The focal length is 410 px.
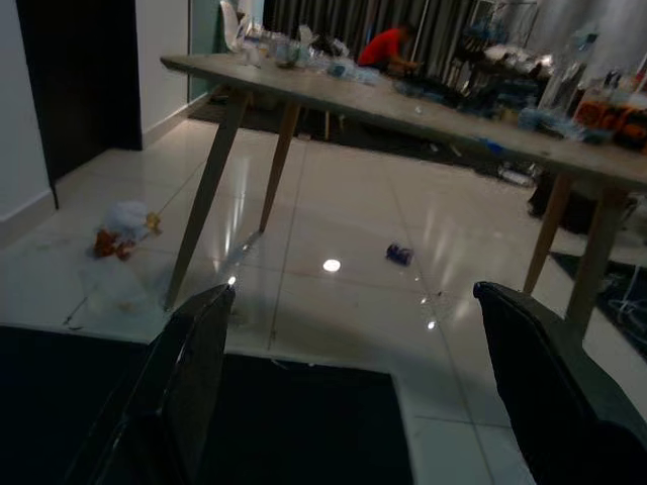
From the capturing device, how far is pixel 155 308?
44.74 inches

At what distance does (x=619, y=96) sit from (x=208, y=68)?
0.964m

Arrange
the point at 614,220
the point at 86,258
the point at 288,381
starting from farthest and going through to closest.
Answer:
1. the point at 86,258
2. the point at 288,381
3. the point at 614,220

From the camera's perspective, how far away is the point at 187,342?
7.9 cm

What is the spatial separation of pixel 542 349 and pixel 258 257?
1.375 meters

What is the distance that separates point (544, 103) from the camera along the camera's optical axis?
3.403 feet

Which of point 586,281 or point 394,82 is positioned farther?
point 394,82

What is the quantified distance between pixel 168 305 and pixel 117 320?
12.8 centimetres

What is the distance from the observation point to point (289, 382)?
1001 mm

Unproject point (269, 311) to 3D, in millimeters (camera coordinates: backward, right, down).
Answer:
(-1206, -161, 214)

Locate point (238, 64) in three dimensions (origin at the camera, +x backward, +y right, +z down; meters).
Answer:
(-0.938, -0.197, -0.397)

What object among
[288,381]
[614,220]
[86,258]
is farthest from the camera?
[86,258]

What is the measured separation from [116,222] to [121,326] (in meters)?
0.437

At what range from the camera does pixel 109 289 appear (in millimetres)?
1168

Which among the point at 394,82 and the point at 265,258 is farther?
the point at 265,258

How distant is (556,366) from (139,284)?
1.280 m

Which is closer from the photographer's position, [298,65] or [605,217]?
[605,217]

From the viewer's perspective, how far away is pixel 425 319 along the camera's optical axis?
1291mm

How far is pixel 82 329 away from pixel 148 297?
187mm

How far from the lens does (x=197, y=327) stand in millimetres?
82

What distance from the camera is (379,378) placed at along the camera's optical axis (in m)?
1.063

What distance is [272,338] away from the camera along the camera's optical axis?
1114mm

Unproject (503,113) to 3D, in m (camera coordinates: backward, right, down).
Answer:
(-0.983, 0.428, -0.298)
